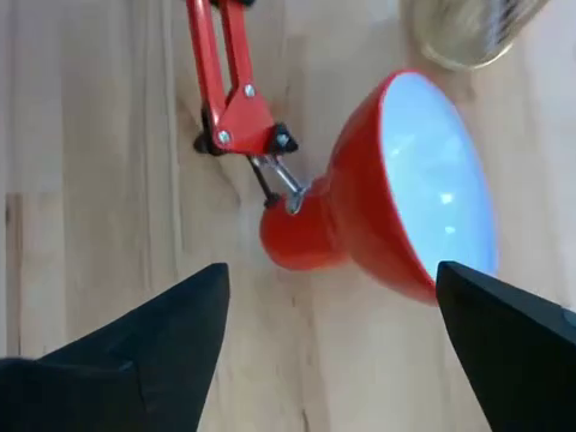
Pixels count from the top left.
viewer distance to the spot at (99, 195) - 313 millimeters.
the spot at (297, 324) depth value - 287 millimeters.
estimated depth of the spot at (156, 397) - 65 millimeters.
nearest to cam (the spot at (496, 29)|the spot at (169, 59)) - The spot at (496, 29).
